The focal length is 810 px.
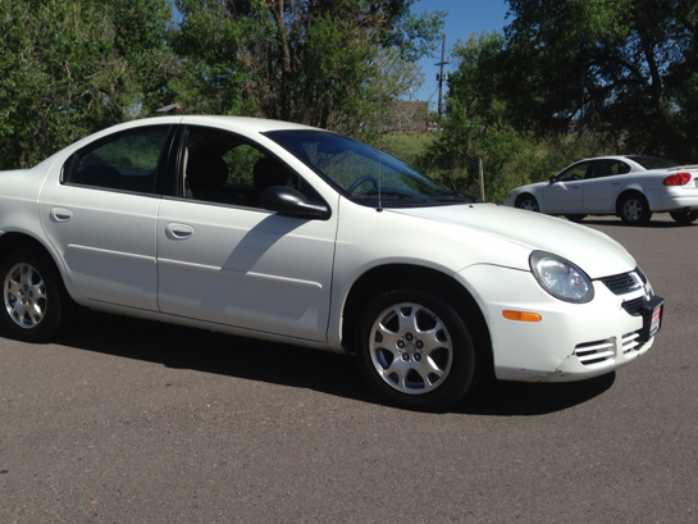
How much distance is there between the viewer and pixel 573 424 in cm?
442

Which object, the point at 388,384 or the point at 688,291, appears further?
the point at 688,291

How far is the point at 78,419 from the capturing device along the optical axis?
4.45 meters

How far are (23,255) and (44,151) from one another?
12.1 metres

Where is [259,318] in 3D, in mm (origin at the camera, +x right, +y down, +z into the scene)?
(-560, 351, 5046)

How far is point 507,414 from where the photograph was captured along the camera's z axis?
15.1 feet

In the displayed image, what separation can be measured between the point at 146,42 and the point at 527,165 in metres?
17.9

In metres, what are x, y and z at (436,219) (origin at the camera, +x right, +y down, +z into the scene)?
(0.50, -0.25, 4.69)

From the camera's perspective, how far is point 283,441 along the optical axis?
13.6ft

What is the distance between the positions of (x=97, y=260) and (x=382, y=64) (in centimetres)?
1522

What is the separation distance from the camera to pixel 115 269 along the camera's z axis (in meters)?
5.55

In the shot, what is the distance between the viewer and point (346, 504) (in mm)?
3416

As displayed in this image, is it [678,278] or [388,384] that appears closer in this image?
[388,384]

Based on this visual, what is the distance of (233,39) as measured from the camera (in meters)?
19.5

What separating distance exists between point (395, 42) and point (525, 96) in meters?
5.52

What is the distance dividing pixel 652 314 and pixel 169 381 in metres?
2.99

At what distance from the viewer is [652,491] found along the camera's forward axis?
3545 millimetres

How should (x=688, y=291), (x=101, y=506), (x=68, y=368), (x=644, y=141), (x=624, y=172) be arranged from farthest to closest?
1. (x=644, y=141)
2. (x=624, y=172)
3. (x=688, y=291)
4. (x=68, y=368)
5. (x=101, y=506)

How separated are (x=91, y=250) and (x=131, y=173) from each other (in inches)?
23.8

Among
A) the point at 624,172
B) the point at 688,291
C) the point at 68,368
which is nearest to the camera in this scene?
the point at 68,368

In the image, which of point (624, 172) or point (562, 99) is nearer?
point (624, 172)

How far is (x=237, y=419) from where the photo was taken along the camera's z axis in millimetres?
4479

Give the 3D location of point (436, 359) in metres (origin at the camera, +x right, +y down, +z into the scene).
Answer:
(0.49, 0.55, 4.58)
